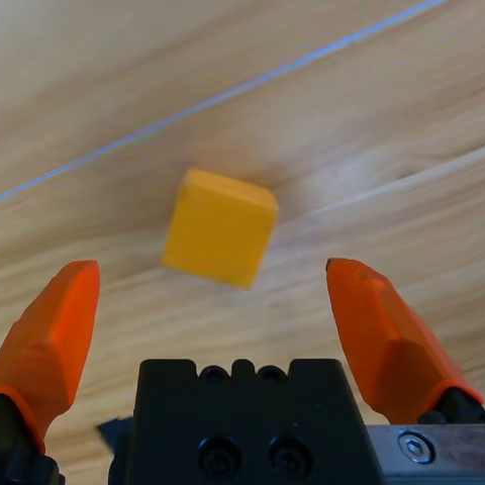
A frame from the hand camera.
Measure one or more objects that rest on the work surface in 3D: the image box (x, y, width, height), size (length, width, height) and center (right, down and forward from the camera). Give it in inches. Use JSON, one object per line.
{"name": "yellow cube", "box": [163, 169, 115, 120], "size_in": [1.6, 1.5, 1.6], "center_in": [-0.4, -0.4, 7.2]}

